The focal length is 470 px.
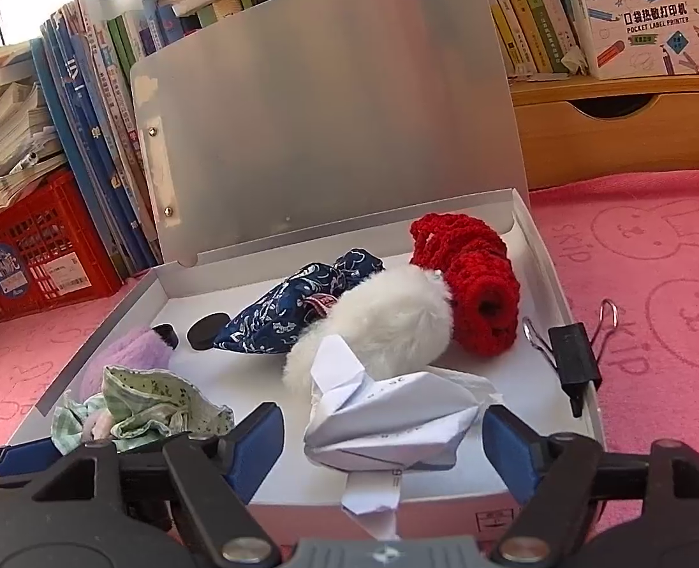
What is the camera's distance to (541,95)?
0.32m

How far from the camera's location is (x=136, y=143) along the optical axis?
413mm

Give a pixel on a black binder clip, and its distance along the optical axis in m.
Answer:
[575,359], 0.159 m

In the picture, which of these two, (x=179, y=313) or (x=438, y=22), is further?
(x=179, y=313)

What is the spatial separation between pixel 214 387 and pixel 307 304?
7.9 cm

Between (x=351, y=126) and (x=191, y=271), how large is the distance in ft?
0.57

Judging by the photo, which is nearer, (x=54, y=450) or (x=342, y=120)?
(x=54, y=450)

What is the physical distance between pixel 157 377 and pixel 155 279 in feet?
0.71

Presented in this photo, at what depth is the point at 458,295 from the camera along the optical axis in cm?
21.2

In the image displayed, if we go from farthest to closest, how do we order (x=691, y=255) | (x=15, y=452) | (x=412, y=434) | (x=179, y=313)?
(x=179, y=313) → (x=691, y=255) → (x=15, y=452) → (x=412, y=434)

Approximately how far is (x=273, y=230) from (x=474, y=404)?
28.7 centimetres

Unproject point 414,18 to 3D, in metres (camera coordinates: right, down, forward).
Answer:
(0.044, -0.194, 0.307)

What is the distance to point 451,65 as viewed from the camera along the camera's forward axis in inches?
12.23

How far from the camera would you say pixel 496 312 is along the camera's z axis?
8.46 inches

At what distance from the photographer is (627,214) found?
0.30 m

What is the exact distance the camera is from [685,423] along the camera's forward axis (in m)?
0.15

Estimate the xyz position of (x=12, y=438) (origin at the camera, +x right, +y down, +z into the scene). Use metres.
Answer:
(-0.201, 0.088, 0.217)

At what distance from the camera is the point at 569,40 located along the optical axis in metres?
0.34
